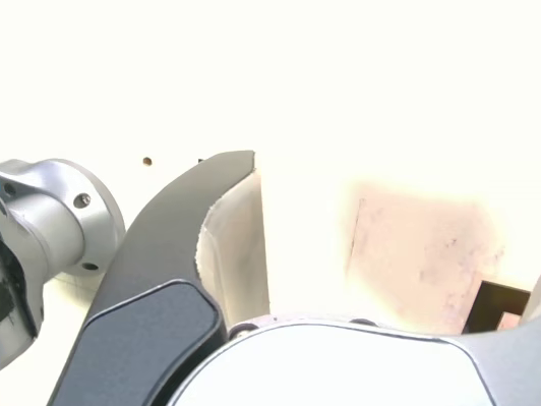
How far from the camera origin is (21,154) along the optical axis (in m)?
0.319

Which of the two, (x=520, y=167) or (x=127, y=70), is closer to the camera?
(x=520, y=167)

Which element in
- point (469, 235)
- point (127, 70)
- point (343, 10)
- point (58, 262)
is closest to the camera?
point (343, 10)

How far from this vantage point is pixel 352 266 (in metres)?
0.268

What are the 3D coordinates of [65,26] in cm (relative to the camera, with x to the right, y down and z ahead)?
(-14.0, -12.0, 26.2)

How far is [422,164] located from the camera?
0.751ft

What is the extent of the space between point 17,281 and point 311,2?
0.245m

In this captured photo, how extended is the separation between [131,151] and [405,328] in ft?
0.750

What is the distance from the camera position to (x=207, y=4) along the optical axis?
229 mm

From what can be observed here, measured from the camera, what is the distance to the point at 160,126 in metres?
0.270

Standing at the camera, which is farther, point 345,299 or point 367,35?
point 345,299

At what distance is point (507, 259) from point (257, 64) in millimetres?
187

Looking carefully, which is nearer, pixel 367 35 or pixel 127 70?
pixel 367 35

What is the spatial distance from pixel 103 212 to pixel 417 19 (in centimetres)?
24.7

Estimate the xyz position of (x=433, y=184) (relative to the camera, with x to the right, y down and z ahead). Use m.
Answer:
(0.094, -0.011, 0.232)

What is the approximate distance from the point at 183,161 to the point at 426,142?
157mm

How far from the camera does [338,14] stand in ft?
0.694

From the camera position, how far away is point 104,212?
0.300 m

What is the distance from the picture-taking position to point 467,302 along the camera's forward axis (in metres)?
0.253

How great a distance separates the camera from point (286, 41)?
0.737 feet

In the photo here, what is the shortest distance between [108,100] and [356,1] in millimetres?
177

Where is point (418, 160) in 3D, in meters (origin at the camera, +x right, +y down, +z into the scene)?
(0.085, -0.025, 0.229)

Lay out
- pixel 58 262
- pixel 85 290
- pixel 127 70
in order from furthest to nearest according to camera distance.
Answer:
pixel 85 290
pixel 58 262
pixel 127 70
